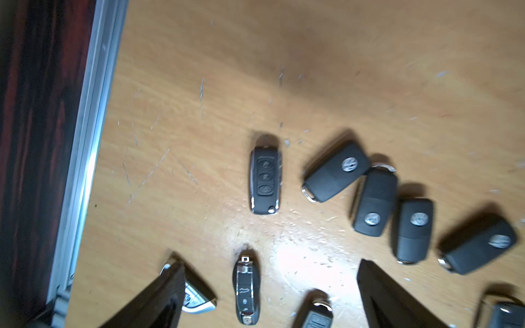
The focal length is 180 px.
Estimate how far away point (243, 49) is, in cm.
18.4
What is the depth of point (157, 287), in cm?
7.4
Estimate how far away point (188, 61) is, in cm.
19.1
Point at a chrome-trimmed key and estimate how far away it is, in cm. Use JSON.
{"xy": [246, 289], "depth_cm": 20.3}
